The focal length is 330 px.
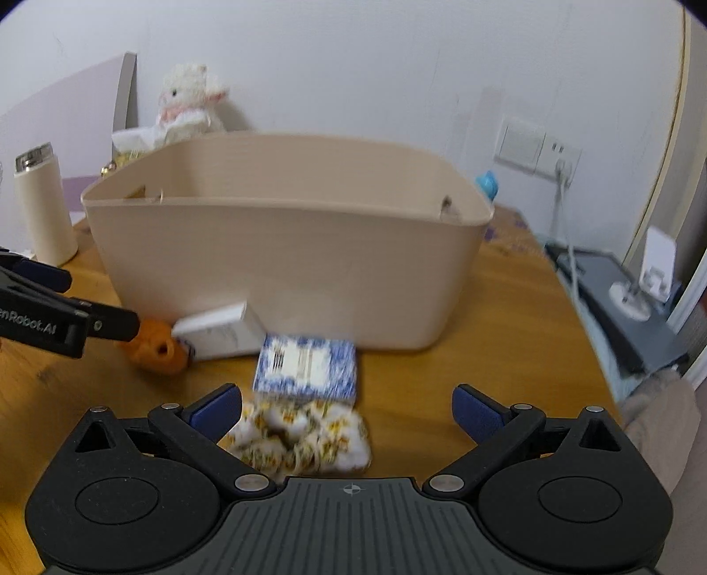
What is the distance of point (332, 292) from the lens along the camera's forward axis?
19.8 cm

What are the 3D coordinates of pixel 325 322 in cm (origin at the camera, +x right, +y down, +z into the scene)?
(-1.8, 0.9, 21.7)

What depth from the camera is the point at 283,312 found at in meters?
0.21

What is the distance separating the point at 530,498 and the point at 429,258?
14.9 centimetres

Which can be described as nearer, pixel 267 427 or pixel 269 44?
pixel 267 427

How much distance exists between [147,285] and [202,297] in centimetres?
4.7

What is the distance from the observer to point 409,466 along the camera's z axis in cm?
17.9

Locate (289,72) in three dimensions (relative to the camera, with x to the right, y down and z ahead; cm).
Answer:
(-11.7, -43.2, 48.2)

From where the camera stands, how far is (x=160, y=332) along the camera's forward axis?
20.8 centimetres

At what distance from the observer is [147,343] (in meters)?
0.20

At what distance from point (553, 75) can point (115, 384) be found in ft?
2.43

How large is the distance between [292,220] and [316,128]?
0.48 metres

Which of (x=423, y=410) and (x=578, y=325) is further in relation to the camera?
(x=578, y=325)

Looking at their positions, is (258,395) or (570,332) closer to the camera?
(258,395)

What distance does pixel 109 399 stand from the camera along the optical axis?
181 millimetres

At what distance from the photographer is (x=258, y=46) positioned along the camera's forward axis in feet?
1.47

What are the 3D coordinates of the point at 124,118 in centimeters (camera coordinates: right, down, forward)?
(-50.6, -42.1, 50.5)

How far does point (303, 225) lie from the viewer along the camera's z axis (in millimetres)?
166

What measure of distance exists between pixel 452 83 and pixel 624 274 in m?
0.51

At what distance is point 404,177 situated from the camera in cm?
33.4

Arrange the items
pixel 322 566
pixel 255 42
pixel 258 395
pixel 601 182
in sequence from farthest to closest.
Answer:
pixel 601 182
pixel 255 42
pixel 258 395
pixel 322 566

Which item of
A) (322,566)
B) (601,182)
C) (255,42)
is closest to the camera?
(322,566)

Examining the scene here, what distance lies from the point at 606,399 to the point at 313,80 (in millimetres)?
637
